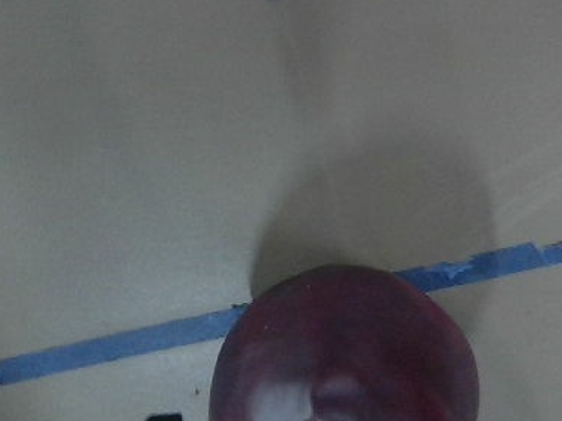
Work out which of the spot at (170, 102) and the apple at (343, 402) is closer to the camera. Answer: apple at (343, 402)
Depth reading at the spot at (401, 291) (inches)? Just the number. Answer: 7.8
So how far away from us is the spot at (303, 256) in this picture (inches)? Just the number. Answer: 8.8
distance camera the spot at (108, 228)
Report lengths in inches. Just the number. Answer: 8.9
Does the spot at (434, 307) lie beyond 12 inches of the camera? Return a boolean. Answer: False
